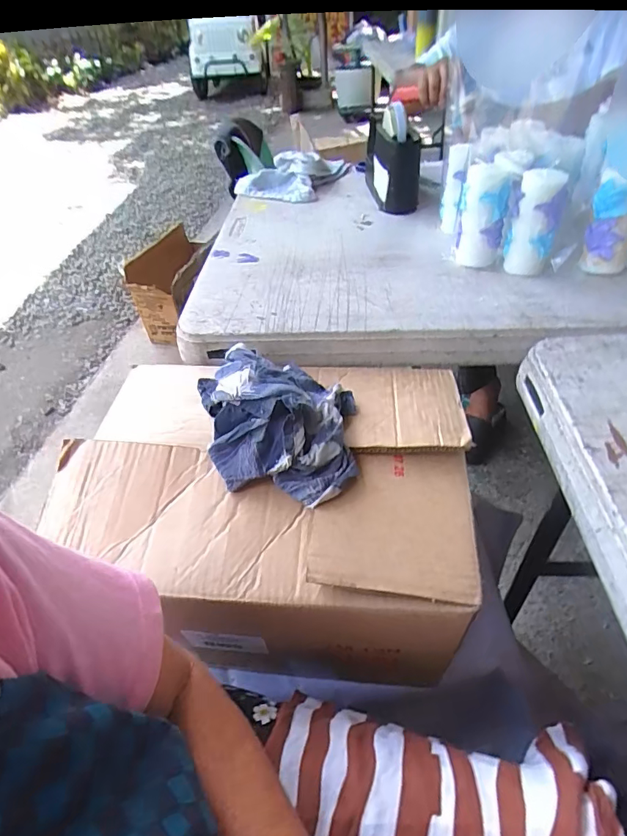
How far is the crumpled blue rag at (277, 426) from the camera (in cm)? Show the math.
Endpoints: (239, 343), (238, 491)
True size ≈ 13.5 cm
Size in the image = √((239 − 238)² + (491 − 343)²) = 148 px
Focal length ≈ 460 px
Distance = focal length × true size ÷ size in the image = 460 × 13.5 ÷ 148 = 42.0 cm
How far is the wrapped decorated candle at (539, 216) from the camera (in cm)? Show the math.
Endpoints: (551, 168), (522, 276)
True size ≈ 13.0 cm
Size in the image = √((551 − 522)² + (276 − 168)²) = 112 px
Distance = focal length × true size ÷ size in the image = 460 × 13.0 ÷ 112 = 53.4 cm
